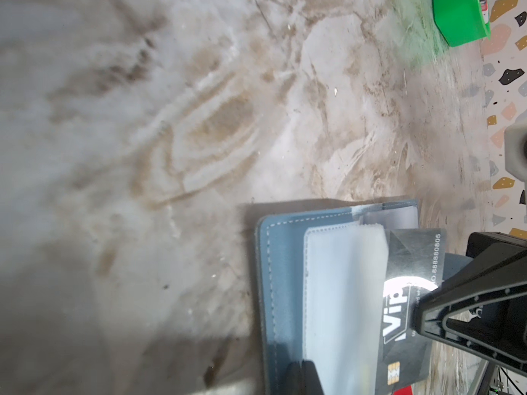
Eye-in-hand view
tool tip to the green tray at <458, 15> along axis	0.277 metres.
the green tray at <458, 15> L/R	Right.
